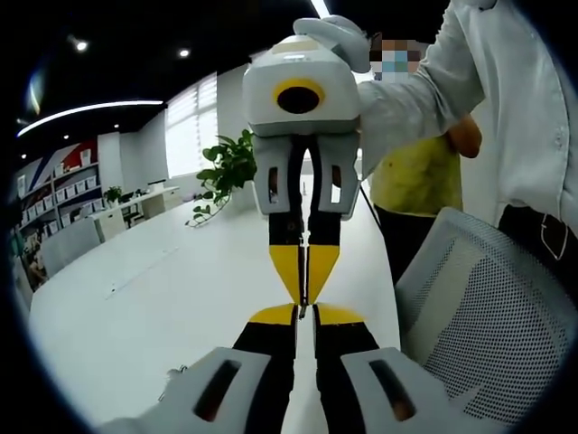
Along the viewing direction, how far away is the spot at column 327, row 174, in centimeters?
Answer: 13 centimeters
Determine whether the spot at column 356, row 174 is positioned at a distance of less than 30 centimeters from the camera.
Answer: yep
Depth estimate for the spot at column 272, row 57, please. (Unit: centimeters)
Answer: 7 centimeters
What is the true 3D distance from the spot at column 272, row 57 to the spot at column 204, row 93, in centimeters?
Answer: 365 centimeters
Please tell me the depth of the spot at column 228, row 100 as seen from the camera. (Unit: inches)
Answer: 92 inches
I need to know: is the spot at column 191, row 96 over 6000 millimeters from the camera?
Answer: nope
